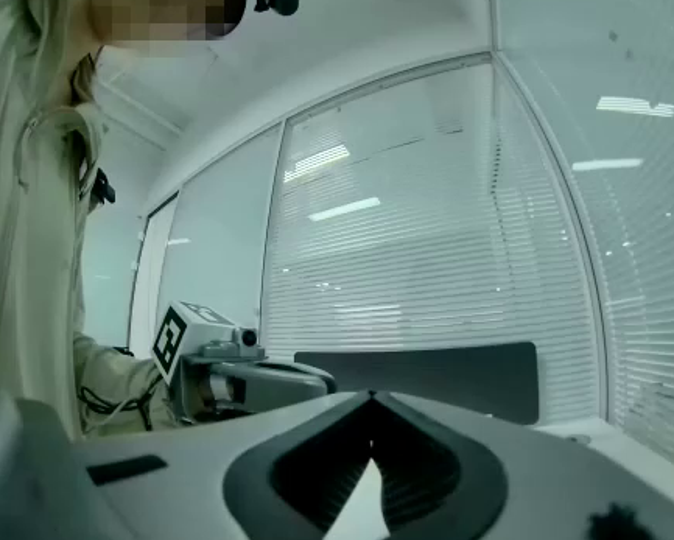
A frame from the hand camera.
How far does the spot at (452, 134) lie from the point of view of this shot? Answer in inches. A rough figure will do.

35in

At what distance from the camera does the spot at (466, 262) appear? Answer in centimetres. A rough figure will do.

74cm

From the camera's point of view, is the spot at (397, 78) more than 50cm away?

Yes

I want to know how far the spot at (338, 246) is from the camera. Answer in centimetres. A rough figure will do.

101cm

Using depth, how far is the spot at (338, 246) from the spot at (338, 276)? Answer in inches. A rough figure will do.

5in

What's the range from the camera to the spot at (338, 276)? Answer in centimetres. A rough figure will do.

97cm

